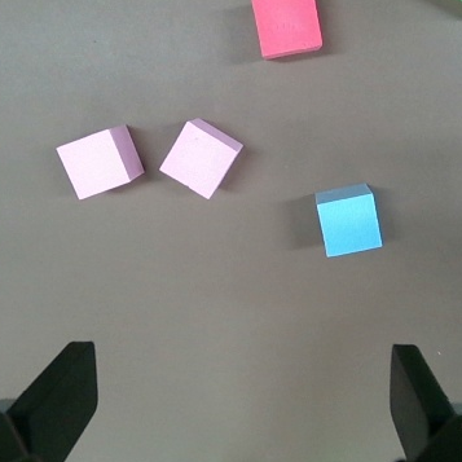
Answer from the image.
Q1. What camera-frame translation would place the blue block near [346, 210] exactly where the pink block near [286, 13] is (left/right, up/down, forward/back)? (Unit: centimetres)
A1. left by 6.3 cm, up by 19.6 cm, back by 3.3 cm

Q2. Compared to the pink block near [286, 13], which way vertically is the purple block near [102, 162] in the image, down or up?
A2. down

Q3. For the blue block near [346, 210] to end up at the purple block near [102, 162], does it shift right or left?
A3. left

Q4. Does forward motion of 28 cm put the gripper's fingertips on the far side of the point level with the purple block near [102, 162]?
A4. no

